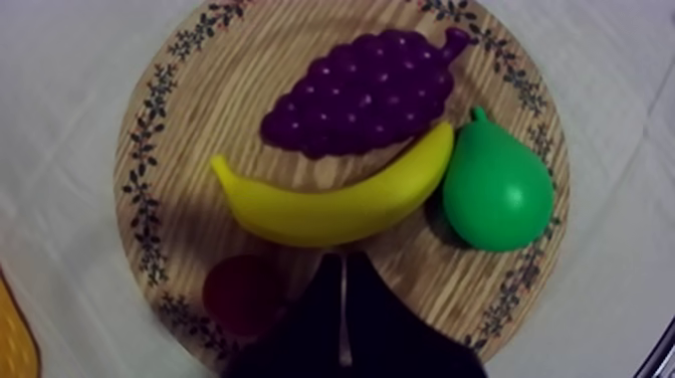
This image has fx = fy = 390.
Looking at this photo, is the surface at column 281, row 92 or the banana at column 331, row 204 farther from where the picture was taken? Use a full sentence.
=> Checking the surface at column 281, row 92 against the banana at column 331, row 204, the farther from the camera turns out to be the surface at column 281, row 92.
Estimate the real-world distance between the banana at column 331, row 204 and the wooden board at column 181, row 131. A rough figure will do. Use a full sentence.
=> As the crow flies, the banana at column 331, row 204 to the wooden board at column 181, row 131 is 5 in.
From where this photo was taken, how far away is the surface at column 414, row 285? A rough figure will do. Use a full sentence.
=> Looking through the camera, the surface at column 414, row 285 is about 10 in away.
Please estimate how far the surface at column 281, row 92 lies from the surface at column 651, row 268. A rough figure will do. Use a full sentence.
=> The straight-line distance between the surface at column 281, row 92 and the surface at column 651, row 268 is 14 in.
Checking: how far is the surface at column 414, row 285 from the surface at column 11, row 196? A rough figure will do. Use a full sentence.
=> The vector from the surface at column 414, row 285 to the surface at column 11, row 196 has a length of 14 in.
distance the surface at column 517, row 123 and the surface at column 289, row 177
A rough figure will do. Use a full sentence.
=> From the surface at column 517, row 123 to the surface at column 289, row 177 it is 7 in.
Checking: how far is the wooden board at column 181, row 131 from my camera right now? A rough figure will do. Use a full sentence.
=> The distance between the lens and the wooden board at column 181, row 131 is 11 in.
